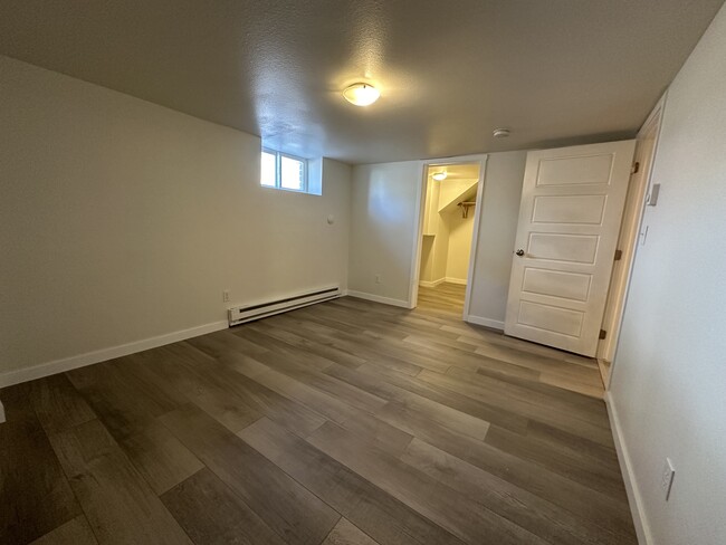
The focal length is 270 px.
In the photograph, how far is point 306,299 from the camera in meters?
3.94

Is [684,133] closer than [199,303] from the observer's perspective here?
Yes

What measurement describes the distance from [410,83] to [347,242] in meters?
2.95

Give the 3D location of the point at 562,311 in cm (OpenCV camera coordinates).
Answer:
(206, 40, 281)

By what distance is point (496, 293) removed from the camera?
3414 mm

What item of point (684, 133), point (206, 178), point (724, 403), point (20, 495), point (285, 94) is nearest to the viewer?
point (724, 403)

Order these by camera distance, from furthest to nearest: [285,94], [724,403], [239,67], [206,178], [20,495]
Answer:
[206,178], [285,94], [239,67], [20,495], [724,403]

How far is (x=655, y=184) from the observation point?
1.66 metres

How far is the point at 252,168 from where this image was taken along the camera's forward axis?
3061 mm

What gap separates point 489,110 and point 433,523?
2588mm

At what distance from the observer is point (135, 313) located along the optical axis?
7.77ft

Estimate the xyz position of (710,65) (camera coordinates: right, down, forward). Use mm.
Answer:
(1470, -875, 1152)

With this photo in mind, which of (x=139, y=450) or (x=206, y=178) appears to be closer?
(x=139, y=450)

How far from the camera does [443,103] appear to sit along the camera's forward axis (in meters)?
2.04

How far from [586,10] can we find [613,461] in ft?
7.16

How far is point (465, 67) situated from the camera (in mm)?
1592

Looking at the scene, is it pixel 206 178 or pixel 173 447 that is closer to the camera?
pixel 173 447

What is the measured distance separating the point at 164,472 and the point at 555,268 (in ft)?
11.3

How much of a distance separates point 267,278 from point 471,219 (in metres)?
4.45

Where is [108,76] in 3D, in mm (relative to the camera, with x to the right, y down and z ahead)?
(-1745, -1346, 1873)

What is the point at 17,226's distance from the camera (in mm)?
1796

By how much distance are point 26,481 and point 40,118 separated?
2.14 m

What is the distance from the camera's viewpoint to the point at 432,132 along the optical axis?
2.67 meters
